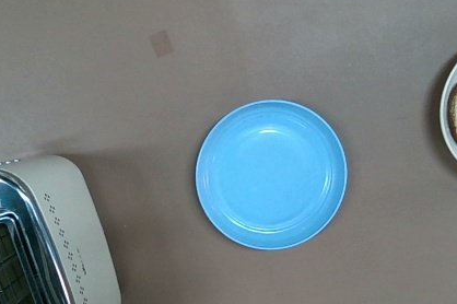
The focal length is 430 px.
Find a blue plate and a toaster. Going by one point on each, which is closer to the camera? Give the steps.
Blue plate: pixel (271, 173), depth ≈ 56.9 cm
Toaster: pixel (21, 219), depth ≈ 40.6 cm
Depths: 40.6 < 56.9
Closer to the camera: toaster
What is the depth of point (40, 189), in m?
0.431
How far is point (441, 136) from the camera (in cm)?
57.0
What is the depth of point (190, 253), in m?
0.596
